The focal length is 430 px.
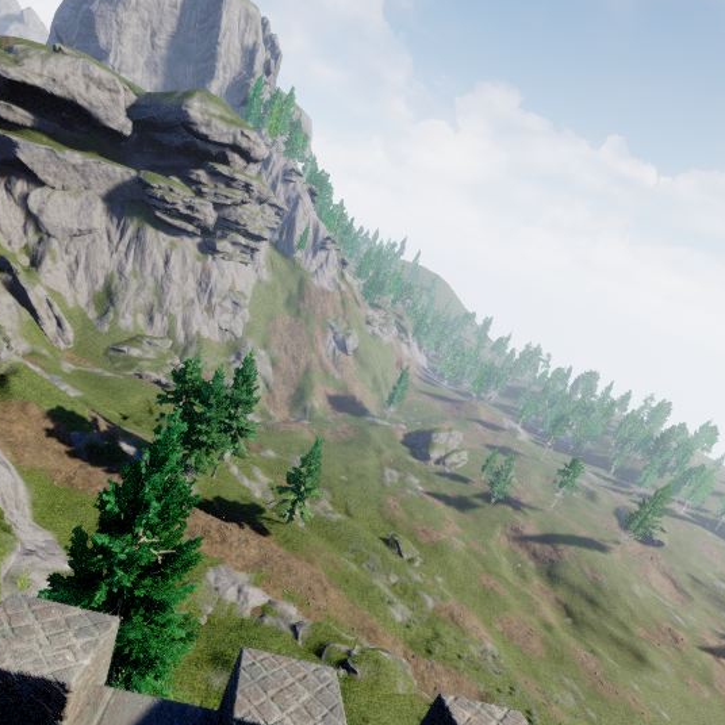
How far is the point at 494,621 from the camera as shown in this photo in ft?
160

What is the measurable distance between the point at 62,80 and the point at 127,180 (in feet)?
48.1

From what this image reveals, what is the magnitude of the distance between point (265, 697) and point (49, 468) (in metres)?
38.0

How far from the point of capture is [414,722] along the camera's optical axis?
2418 centimetres

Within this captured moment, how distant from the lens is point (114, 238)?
71.9 meters

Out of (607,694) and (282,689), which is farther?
(607,694)

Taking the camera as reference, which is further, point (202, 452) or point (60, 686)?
point (202, 452)

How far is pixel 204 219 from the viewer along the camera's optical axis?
79872mm

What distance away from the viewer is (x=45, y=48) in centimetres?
7093

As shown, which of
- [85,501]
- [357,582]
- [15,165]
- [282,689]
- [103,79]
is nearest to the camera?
[282,689]

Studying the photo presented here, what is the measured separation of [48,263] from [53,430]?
40.2m

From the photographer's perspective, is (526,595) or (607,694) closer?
(607,694)

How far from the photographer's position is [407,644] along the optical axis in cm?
3627

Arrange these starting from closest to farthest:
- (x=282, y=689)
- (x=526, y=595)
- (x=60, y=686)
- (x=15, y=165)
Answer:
(x=60, y=686)
(x=282, y=689)
(x=526, y=595)
(x=15, y=165)

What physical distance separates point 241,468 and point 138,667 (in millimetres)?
41313

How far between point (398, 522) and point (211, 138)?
6929cm

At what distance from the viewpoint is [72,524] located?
30201 mm

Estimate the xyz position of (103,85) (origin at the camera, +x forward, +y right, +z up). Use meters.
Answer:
(67.06, -40.02, 42.41)

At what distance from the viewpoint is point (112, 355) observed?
6587cm

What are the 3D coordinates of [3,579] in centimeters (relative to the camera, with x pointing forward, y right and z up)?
(1887, -1648, -999)

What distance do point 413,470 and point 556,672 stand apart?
37804 mm

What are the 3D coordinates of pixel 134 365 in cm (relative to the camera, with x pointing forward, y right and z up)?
(6524, -3507, -69)

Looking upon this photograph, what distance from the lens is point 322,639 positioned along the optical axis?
27.9 m
